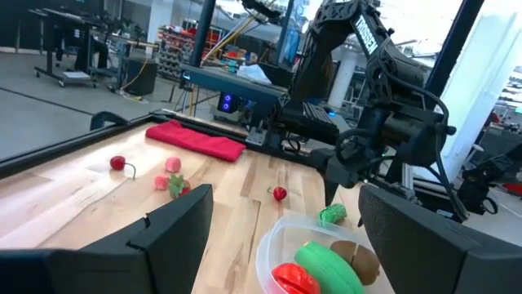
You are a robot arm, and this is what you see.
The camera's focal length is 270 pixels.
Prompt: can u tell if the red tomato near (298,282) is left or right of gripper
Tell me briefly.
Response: The red tomato near (298,282) lies to the gripper's right.

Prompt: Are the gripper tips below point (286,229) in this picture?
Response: No.

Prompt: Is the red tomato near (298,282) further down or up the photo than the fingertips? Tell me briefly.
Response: In the photo, the red tomato near (298,282) appears further down.

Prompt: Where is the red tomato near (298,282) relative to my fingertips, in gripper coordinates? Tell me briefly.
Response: You'd move 25 mm right, 164 mm down and 110 mm forward.

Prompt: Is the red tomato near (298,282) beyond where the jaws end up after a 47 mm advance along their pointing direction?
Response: Yes

